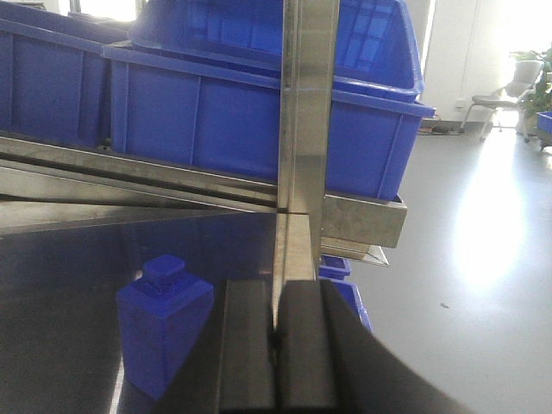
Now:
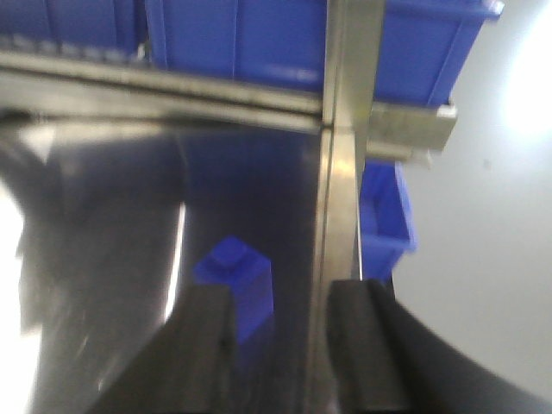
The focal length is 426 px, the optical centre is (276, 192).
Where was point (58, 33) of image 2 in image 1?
[19, 124]
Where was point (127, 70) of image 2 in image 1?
[82, 153]
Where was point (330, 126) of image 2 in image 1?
[285, 210]
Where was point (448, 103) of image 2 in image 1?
[397, 201]
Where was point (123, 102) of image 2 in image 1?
[74, 182]
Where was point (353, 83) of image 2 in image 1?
[306, 165]
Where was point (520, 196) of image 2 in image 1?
[483, 335]
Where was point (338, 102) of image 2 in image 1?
[293, 184]
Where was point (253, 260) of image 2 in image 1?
[192, 280]
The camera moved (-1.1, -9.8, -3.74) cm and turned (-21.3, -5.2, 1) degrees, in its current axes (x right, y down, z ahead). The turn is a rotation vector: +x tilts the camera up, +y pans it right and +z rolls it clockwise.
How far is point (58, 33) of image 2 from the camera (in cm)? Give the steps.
In image 1: (19, 124)
Lens distortion: small
Without the rotation = (19, 124) rotated by (21.3, 5.2, -1) degrees = (36, -44)
Disparity in y = -44 - 33 = -77 px
Pixels from centre = -44 - 192 = -236 px
Depth = (focal length × move down - pixels from centre × move ahead) / disparity = (426 × (-9.8) - (-236) × (-3.74)) / (-77) = (-4174.8 - 882.64) / (-77) = -5057.44 / (-77) = 65.7 cm
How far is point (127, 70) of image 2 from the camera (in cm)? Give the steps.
In image 1: (82, 153)
Lens distortion: small
Without the rotation = (82, 153) rotated by (21.3, 5.2, -1) degrees = (107, -12)
Disparity in y = -12 - 70 = -82 px
Pixels from centre = -12 - 192 = -204 px
Depth = (focal length × move down - pixels from centre × move ahead) / disparity = (426 × (-9.8) - (-204) × (-3.74)) / (-82) = (-4174.8 - 762.96) / (-82) = -4937.76 / (-82) = 60.2 cm
